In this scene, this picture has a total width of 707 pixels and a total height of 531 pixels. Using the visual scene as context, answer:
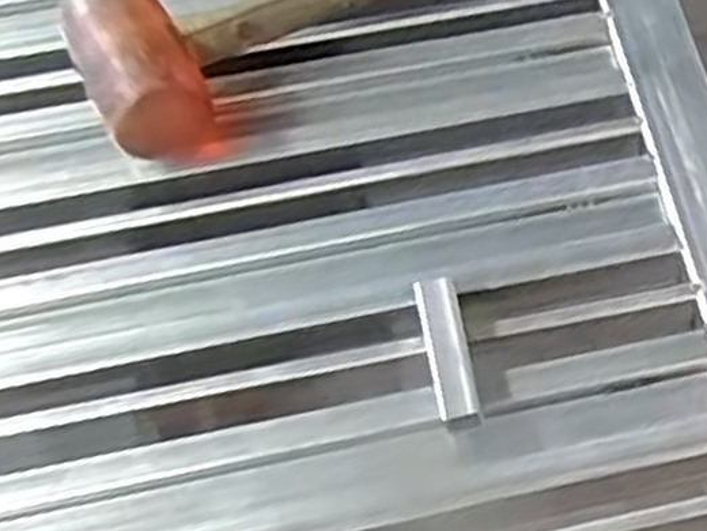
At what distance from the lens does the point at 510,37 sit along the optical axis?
2.294 ft

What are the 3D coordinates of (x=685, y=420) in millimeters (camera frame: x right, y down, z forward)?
(175, 82, 545)

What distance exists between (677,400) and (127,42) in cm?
37.6

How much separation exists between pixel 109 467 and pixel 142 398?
4.0 cm

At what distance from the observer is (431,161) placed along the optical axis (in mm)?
653

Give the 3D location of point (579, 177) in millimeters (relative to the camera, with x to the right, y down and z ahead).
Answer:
(135, -53, 629)

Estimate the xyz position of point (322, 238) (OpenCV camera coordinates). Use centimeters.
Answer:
(-1.6, -1.5, 63.5)

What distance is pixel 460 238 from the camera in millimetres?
625

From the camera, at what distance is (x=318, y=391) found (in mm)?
612

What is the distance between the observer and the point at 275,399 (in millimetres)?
609

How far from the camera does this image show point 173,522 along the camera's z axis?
1.878ft

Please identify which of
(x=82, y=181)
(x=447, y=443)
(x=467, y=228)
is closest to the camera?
(x=447, y=443)

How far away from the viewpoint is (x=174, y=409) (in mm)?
609

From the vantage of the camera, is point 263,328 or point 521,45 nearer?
point 263,328

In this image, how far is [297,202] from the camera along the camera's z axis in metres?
0.650

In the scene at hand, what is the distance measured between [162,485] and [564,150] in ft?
0.973

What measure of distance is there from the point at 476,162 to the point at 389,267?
0.086 m

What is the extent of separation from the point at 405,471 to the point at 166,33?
29.3 cm

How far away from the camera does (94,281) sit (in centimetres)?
65.0

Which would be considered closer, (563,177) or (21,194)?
(563,177)

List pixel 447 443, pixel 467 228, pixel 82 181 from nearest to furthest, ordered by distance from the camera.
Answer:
1. pixel 447 443
2. pixel 467 228
3. pixel 82 181

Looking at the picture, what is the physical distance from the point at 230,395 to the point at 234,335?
0.108ft

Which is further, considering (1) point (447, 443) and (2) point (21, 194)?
(2) point (21, 194)
